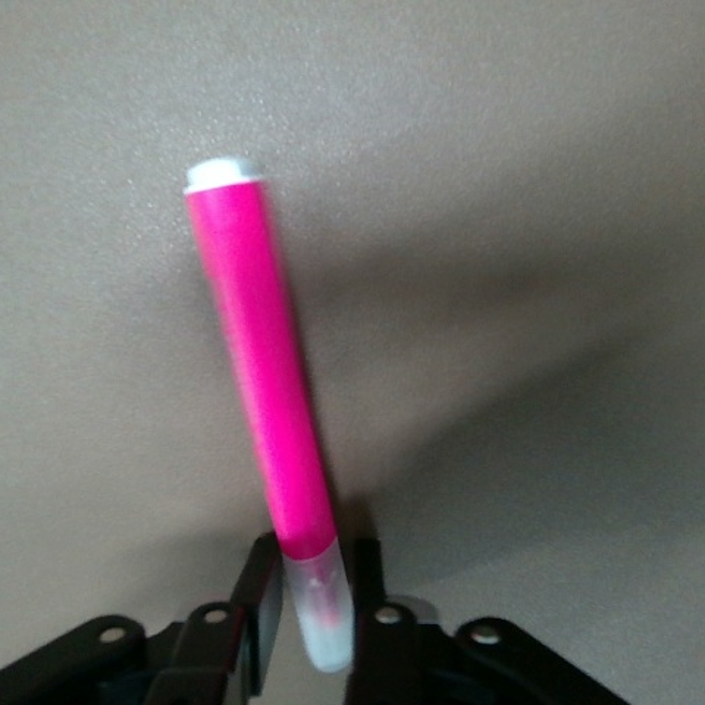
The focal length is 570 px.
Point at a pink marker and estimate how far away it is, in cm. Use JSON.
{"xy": [226, 204], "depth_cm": 12.3}
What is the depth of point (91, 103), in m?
0.123
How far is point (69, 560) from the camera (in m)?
0.153
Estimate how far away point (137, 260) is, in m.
0.132
